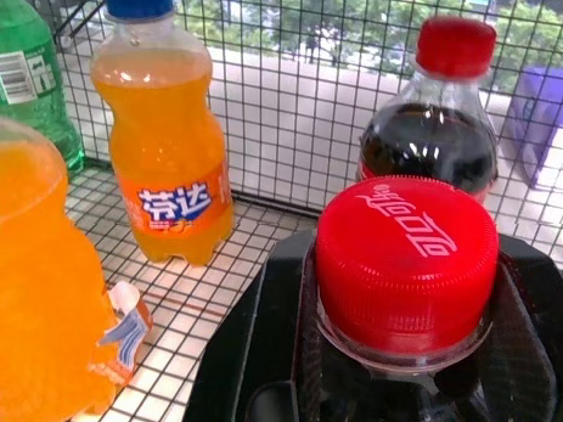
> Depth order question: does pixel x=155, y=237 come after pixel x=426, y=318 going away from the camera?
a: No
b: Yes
b: Yes
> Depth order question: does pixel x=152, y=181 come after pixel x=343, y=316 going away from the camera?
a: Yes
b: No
a: Yes
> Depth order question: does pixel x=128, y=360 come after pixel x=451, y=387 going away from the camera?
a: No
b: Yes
b: Yes
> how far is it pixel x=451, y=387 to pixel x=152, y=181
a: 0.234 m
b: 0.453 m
a: 0.234 m
